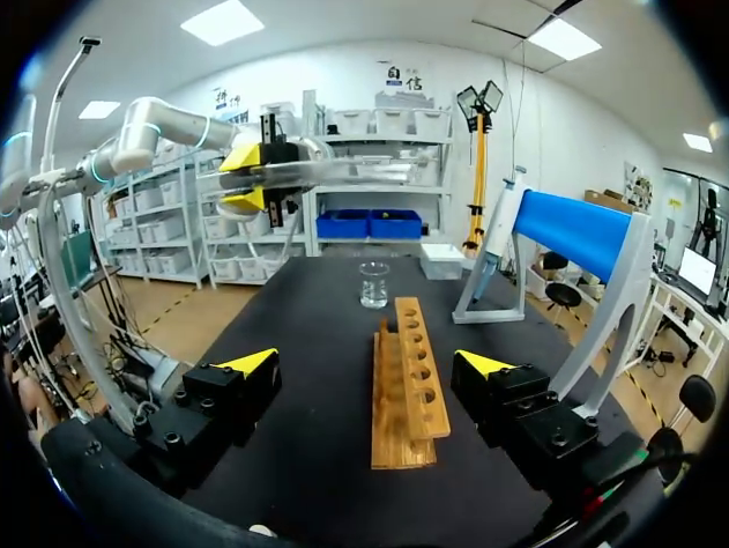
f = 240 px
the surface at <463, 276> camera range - 0.656 m
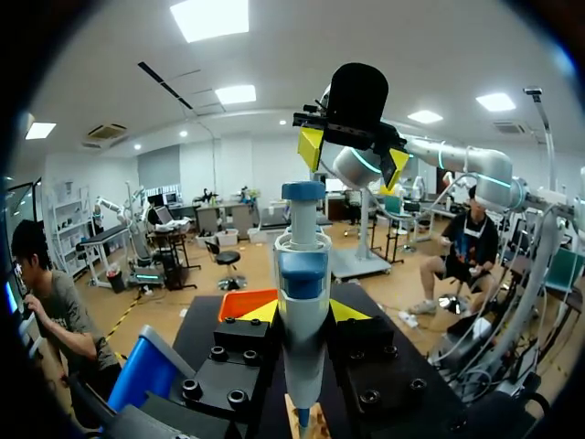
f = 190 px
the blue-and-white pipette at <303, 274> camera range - 0.075 m
